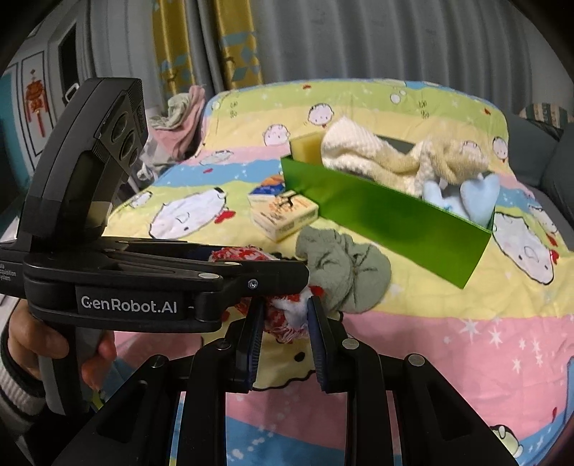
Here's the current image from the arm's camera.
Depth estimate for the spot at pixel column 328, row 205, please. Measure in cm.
27.0 cm
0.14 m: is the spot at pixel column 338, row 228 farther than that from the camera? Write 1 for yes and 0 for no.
1
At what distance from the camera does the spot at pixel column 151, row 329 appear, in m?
0.058 m
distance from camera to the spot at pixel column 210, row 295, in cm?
6.9 cm
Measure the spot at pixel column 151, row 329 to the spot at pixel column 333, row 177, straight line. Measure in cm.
22.9 cm
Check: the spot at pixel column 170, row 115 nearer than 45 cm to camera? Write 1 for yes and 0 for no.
0
